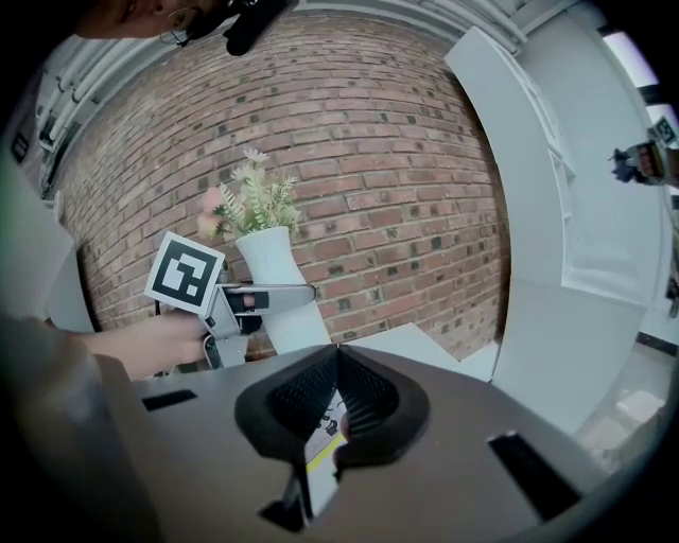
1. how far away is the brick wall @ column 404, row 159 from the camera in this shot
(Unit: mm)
Approximately 447 mm
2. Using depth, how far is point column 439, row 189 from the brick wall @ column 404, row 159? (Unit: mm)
Approximately 164 mm
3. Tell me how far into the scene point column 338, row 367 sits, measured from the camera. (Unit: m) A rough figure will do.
Approximately 0.10 m
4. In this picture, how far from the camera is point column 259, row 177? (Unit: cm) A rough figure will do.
Approximately 17 cm
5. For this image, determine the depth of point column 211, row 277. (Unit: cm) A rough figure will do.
Approximately 13 cm
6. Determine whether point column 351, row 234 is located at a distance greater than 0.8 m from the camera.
No
